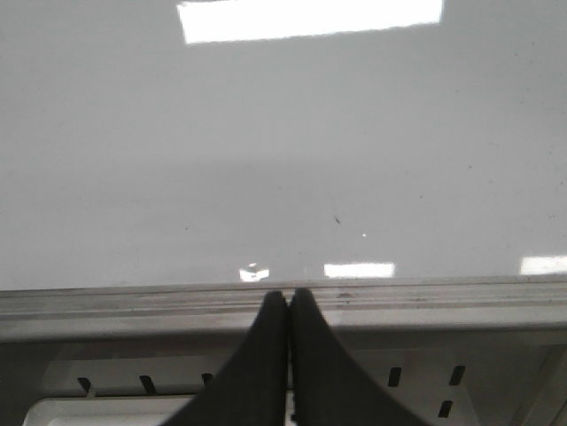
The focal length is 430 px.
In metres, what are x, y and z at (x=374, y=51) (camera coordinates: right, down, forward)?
(0.040, -0.070, 0.202)

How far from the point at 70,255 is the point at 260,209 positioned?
8.6 centimetres

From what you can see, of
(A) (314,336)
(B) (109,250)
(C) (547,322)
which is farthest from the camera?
(B) (109,250)

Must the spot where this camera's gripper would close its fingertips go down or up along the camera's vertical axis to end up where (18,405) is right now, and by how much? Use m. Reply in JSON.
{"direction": "down", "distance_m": 0.104}

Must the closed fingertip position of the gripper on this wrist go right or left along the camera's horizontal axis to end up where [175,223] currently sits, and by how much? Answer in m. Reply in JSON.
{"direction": "left", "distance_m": 0.050}

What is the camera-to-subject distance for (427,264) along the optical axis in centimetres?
18.7

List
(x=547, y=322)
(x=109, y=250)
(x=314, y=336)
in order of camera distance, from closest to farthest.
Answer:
1. (x=314, y=336)
2. (x=547, y=322)
3. (x=109, y=250)

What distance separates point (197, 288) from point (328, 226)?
0.205ft

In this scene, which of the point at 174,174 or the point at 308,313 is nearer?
the point at 308,313

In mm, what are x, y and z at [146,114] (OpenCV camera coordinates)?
(-64, -41, 199)

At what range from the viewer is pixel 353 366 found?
7.7cm

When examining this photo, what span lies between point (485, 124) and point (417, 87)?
3.5 cm

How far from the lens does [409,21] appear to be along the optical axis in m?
0.203

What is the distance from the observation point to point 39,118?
0.199 metres

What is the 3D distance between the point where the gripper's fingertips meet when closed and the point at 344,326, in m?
0.059

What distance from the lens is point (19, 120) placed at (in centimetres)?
19.9

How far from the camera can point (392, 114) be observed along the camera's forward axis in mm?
199

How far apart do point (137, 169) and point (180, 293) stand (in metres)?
0.060

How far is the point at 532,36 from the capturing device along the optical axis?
0.201 m

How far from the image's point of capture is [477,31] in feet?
0.663

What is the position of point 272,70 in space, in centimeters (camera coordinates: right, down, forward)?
(-0.7, -6.2, 20.1)

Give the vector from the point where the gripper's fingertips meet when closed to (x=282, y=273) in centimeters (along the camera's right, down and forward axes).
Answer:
(-0.3, -0.2, 7.0)

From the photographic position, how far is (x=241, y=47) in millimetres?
203

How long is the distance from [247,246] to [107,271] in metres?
0.061

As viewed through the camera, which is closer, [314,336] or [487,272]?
[314,336]

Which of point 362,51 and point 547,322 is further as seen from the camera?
point 362,51

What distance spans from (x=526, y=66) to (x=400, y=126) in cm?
6.4
